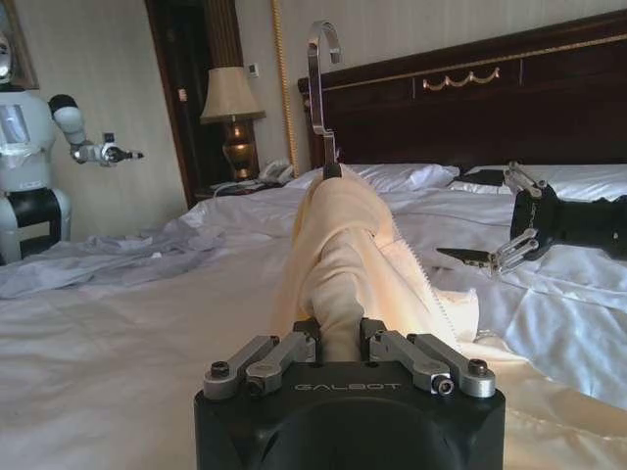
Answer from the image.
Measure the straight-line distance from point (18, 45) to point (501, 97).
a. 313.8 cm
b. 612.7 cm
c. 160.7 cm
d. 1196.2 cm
a.

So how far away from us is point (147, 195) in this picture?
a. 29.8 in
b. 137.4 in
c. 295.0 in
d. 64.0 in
b.

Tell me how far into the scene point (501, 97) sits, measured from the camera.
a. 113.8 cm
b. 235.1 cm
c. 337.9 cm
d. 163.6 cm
d.

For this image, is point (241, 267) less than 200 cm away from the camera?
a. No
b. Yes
b.

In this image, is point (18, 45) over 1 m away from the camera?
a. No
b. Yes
b.

